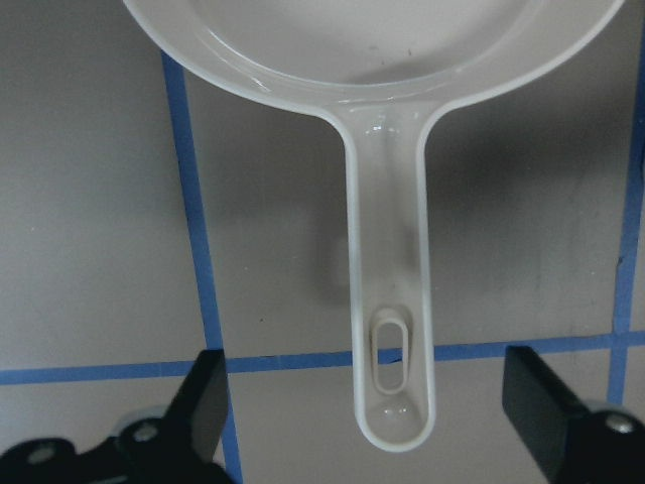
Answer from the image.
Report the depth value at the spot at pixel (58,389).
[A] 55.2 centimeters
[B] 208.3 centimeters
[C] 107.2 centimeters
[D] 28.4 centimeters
D
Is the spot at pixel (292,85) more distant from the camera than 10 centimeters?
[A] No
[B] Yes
B
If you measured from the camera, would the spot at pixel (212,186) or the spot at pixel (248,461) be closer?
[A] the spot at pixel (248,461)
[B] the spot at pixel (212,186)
B
